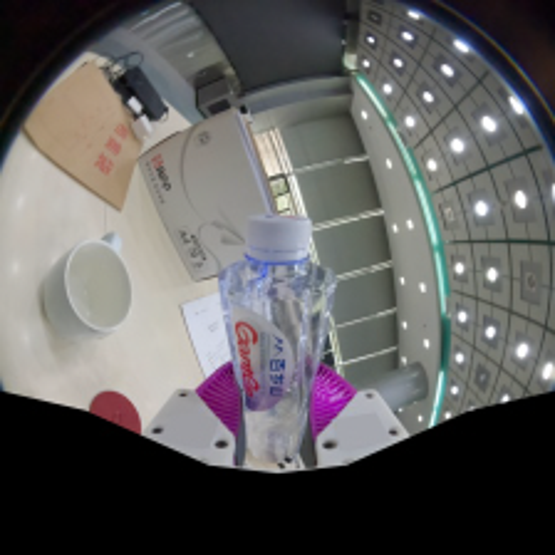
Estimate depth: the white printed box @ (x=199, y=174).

0.35 meters

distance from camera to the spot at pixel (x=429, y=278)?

3.18 meters

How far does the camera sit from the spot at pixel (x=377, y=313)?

5.34 meters

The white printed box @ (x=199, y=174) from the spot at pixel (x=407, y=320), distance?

5.53 meters

